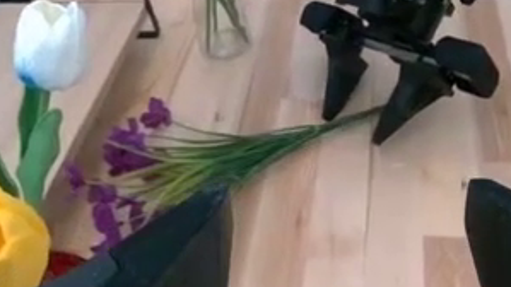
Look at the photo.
<question>Could you tell me whether the white tulip @ (50, 36) would fit into a gap 0.69 inches wide? Yes or no?</question>
<answer>no</answer>
